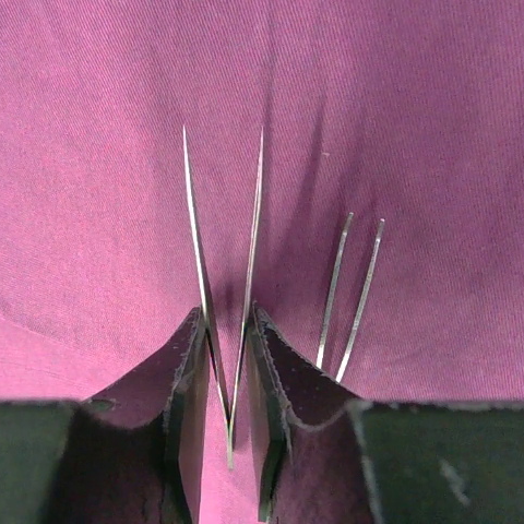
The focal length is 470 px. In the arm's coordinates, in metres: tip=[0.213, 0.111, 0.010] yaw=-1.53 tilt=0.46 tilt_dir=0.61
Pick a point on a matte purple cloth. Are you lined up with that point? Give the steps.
Matte purple cloth: pixel (484, 122)
Going straight down, the gripper lands at: (229, 312)
Offset right in the image ≈ 0.061 m
Offset up in the image ≈ 0.064 m
Image right, in the arm's axes = (cos(yaw), sin(yaw)) = (cos(-1.53), sin(-1.53)) = (0.041, -0.999)
Image up, in the arm's axes = (-sin(yaw), cos(yaw)) = (0.999, 0.041)
Move = offset right * image right + offset up * image up = 0.061 * (0.041, -0.999) + 0.064 * (0.999, 0.041) = (0.066, -0.058) m
Target = tip + move = (0.213, 0.111) + (0.066, -0.058) = (0.279, 0.053) m
Distance to move = sqrt(0.066^2 + (-0.058)^2) = 0.088 m
Lined up (within 0.02 m)? 0.088 >= 0.02, so no
